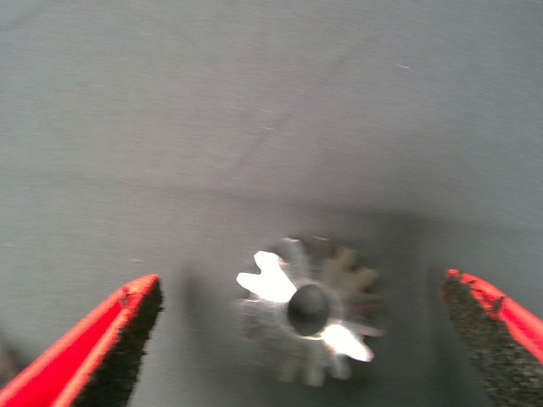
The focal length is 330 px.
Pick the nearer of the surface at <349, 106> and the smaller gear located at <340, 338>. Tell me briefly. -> The nearer one is the smaller gear located at <340, 338>.
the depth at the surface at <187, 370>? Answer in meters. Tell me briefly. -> Somewhere near 0.116 meters.
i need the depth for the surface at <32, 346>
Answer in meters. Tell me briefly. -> It's 0.117 meters away.
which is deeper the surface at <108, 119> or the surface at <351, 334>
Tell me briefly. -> The more distant is the surface at <108, 119>.
